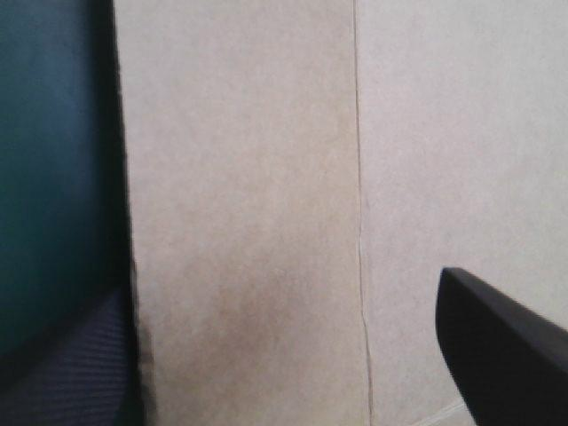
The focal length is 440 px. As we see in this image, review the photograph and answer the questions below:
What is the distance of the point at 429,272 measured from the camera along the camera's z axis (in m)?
0.199

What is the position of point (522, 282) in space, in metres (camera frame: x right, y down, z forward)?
(0.128, 0.049, 0.235)

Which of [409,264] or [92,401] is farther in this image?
[409,264]

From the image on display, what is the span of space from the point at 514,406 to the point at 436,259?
0.119 meters

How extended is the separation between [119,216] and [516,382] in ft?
0.342

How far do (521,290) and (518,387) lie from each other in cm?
17.4

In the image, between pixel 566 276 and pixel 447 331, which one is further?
pixel 566 276

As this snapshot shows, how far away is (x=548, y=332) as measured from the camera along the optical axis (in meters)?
0.084

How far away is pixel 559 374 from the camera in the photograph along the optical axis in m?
0.072

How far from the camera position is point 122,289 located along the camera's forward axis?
111 mm

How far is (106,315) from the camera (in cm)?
10.1

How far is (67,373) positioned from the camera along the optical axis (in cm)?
8.5

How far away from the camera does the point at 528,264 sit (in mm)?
236

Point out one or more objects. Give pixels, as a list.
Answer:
- board (248, 177)

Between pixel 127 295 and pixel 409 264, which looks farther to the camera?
pixel 409 264

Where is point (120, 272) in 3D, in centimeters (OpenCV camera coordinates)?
(-4.6, 2.4, 12.7)

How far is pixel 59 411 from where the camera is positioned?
8.2cm

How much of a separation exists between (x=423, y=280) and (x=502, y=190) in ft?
0.211
